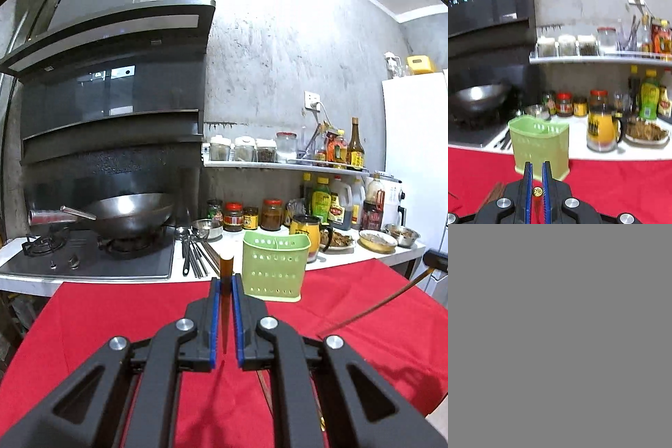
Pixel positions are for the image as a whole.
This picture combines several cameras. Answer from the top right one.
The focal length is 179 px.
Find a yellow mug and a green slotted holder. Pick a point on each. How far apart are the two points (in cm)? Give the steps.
Yellow mug: at (604, 129), depth ≈ 49.8 cm
Green slotted holder: at (540, 146), depth ≈ 39.4 cm
Gap in the image plane ≈ 19.3 cm
Depth gap = 49.8 − 39.4 = 10.4 cm
Straight-line distance = √(gap in the image plane² + depth gap²) = √(19.3² + 10.4²) = 21.9 cm
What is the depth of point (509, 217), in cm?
7.0
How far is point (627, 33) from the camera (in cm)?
62.0
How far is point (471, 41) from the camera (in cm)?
88.2
